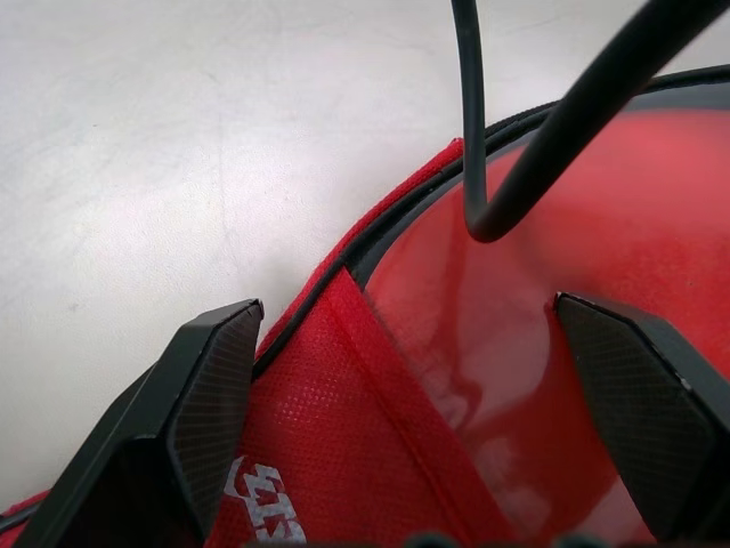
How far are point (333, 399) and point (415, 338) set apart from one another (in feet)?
0.073

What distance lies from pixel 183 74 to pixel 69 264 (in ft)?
0.262

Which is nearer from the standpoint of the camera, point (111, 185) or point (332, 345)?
point (332, 345)

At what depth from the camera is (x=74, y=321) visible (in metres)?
0.119

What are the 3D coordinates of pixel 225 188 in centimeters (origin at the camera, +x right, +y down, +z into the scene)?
(-4.2, -2.6, 13.9)

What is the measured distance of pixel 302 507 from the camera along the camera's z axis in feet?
0.280

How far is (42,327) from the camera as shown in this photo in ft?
0.389

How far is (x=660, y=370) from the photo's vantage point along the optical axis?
0.067 metres

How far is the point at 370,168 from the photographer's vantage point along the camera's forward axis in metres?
0.140

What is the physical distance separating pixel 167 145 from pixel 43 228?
0.045m

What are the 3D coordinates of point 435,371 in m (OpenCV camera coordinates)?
(0.016, 0.021, 0.097)

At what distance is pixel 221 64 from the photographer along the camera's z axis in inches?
6.45

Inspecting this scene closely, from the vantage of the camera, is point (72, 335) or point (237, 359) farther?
point (72, 335)

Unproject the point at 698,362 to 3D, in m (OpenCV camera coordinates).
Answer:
(0.051, 0.013, 0.067)

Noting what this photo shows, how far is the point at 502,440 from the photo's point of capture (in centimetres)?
9.0

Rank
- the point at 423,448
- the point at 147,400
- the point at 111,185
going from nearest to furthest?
the point at 147,400 < the point at 423,448 < the point at 111,185

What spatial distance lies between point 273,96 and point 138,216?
6.1 cm

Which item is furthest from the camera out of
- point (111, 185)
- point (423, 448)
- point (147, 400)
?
point (111, 185)

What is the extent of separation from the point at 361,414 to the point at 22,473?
0.259ft

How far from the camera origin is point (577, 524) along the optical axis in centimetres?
8.3

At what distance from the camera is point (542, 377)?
0.095m

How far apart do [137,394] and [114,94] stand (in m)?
0.136
